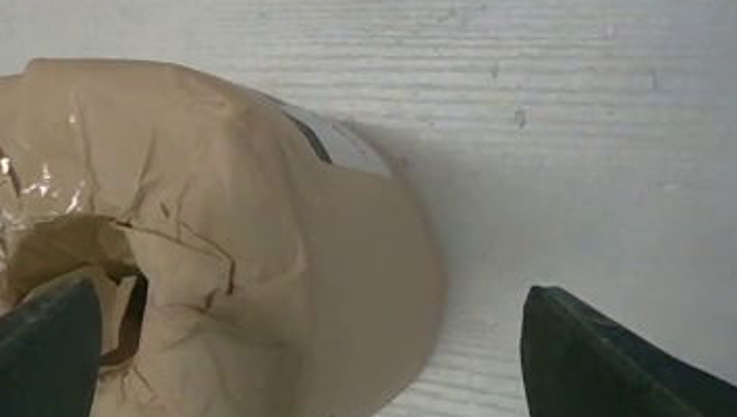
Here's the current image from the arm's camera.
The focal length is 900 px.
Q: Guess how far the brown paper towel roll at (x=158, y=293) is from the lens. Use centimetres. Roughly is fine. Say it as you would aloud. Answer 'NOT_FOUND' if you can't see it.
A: seventeen centimetres
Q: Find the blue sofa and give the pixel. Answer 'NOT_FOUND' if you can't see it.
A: NOT_FOUND
